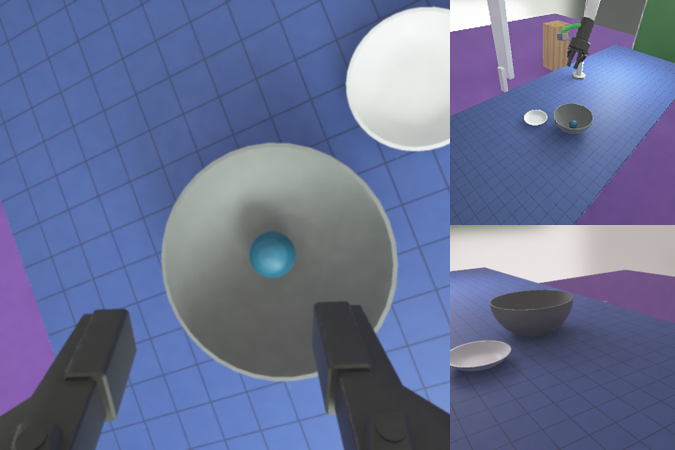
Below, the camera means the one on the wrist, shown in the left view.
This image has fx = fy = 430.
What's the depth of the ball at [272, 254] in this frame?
It's about 13.7 in away.
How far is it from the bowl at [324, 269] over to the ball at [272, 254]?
It's about 2.3 in.
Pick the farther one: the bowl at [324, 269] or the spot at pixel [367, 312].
Probably the bowl at [324, 269].
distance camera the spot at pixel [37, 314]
Depth: 57.5 in.
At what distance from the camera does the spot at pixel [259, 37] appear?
The camera is 15.2 in from the spot at pixel [259, 37].
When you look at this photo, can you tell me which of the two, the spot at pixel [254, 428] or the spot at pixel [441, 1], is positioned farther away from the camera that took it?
The spot at pixel [254, 428] is deeper.
